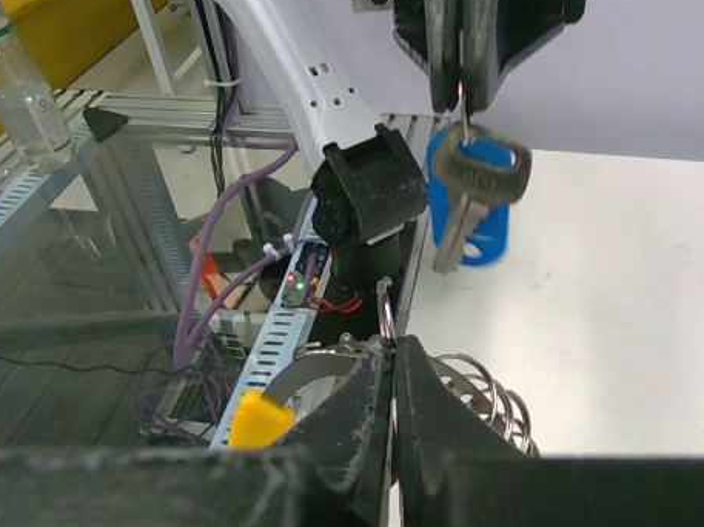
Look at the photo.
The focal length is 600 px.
Along the camera's viewing axis, the bottle at x=17, y=96 is 0.701 m out.
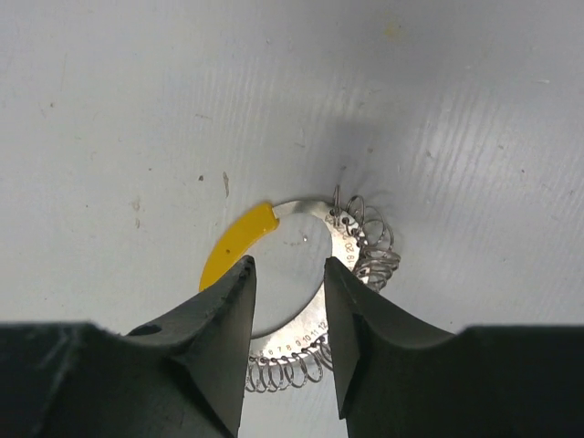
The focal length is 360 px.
Along the camera's viewing axis, the spot at x=303, y=53 is 0.179 m out.
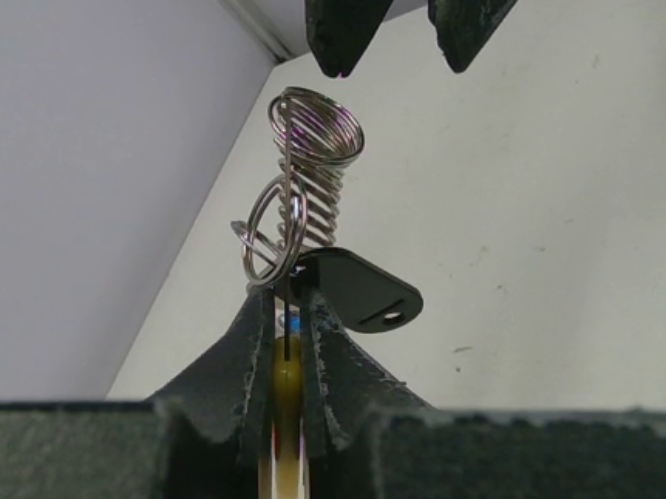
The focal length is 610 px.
Along the camera's viewing axis, the spot at x=229, y=44 is 0.952 m out.
